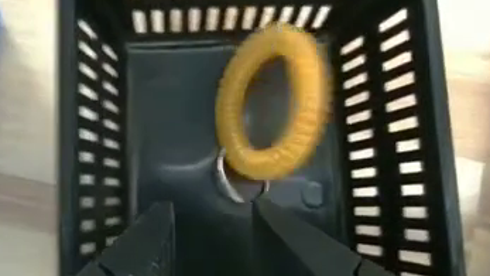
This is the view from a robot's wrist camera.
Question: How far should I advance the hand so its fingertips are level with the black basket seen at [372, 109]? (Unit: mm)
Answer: 62 millimetres

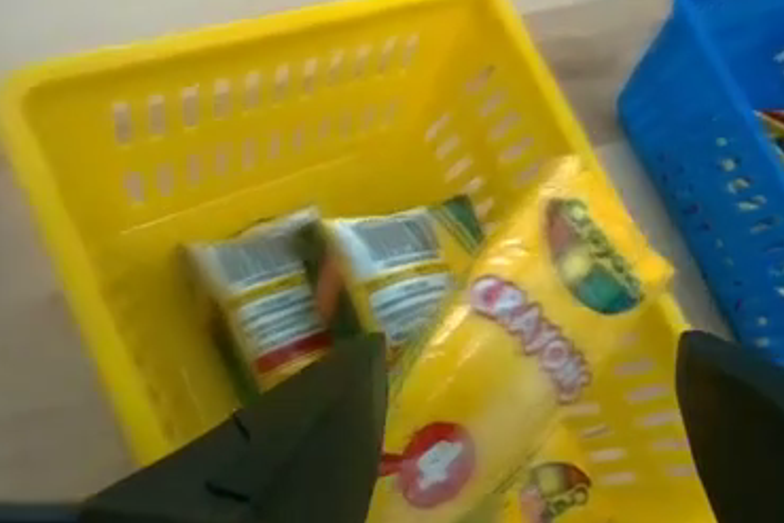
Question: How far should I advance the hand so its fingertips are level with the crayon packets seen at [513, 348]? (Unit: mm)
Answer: 13 millimetres

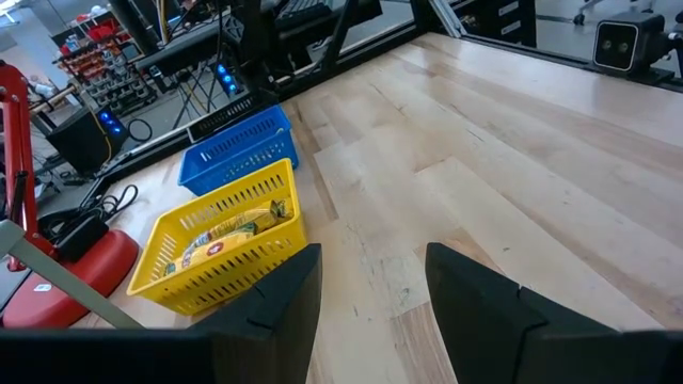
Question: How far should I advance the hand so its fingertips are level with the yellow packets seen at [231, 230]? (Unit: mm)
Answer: 190 millimetres

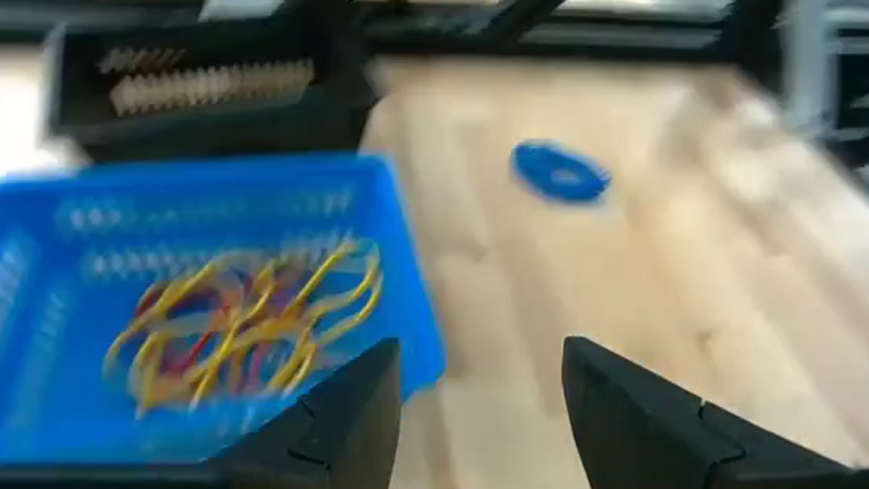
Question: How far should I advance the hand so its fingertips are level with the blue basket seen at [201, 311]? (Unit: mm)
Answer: 102 millimetres

